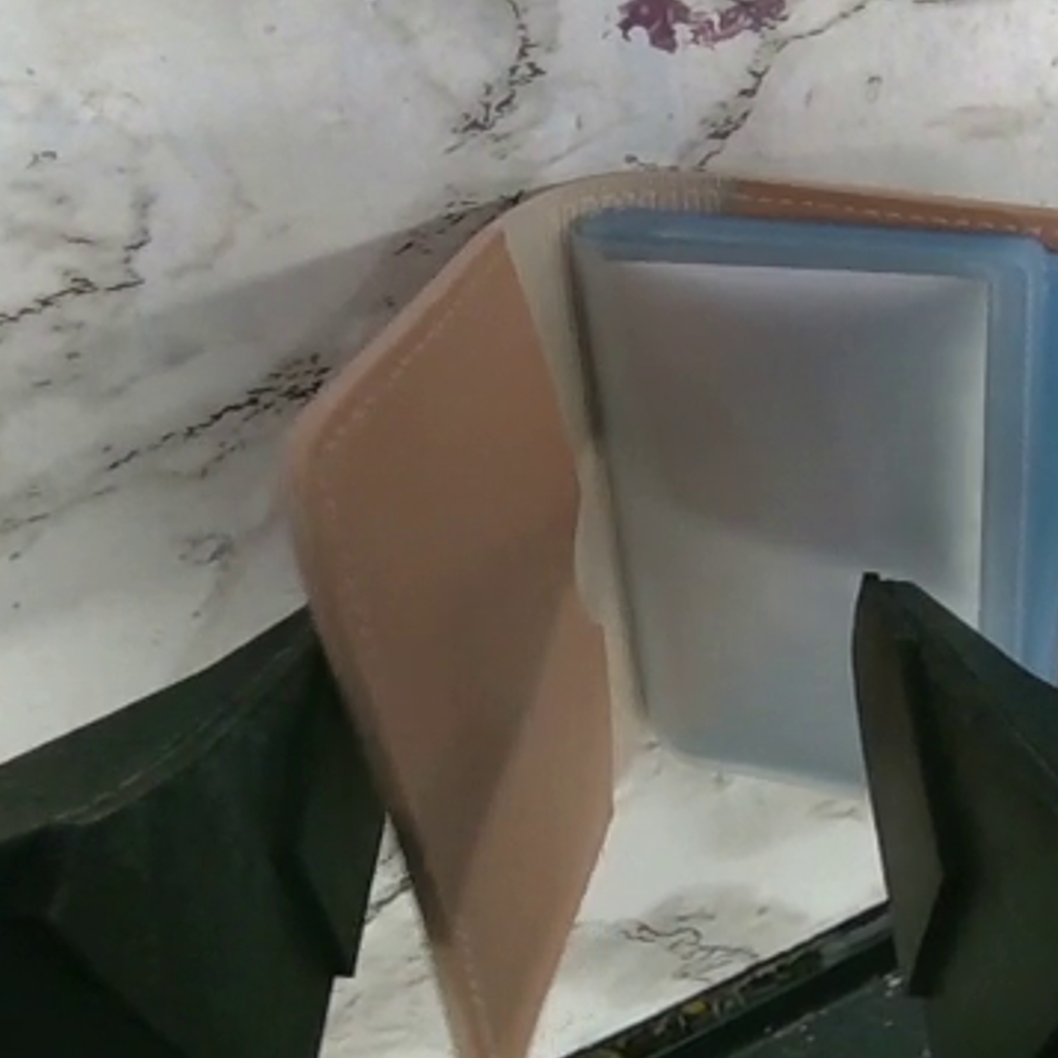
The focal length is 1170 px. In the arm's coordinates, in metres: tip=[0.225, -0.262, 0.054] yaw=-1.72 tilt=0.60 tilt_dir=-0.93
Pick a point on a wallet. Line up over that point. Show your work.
Wallet: pixel (603, 487)
Going straight down, the gripper lands at: (571, 533)
Gap right in the image ≈ 0.010 m
Gap up in the image ≈ 0.000 m
Image right, in the arm's axes = (cos(yaw), sin(yaw)) = (cos(-1.72), sin(-1.72)) = (-0.149, -0.989)
Image up, in the arm's axes = (-sin(yaw), cos(yaw)) = (0.989, -0.149)
Move = gap right × image right + gap up × image up = 0.010 × (-0.149, -0.989) + 0.000 × (0.989, -0.149) = (-0.001, -0.010) m
Target = tip + move = (0.225, -0.262) + (-0.001, -0.010) = (0.224, -0.272) m
Length of the move = √((-0.001)² + (-0.010)²) = 0.010 m
Lined up before moving (within 0.02 m)? 0.010 < 0.02, so yes
